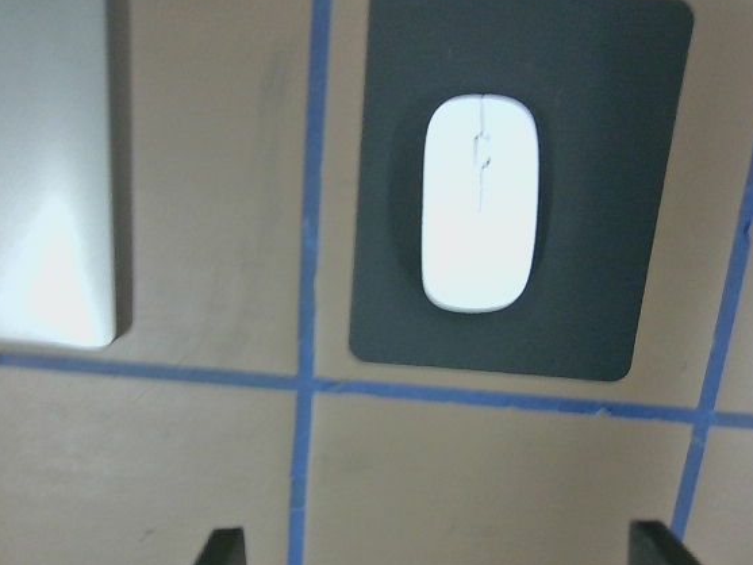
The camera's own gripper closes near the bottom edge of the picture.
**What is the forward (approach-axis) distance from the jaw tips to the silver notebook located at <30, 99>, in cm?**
18.0 centimeters

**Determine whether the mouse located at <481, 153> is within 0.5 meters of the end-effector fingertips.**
yes

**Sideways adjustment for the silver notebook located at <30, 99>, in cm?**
19.6 centimeters to the left

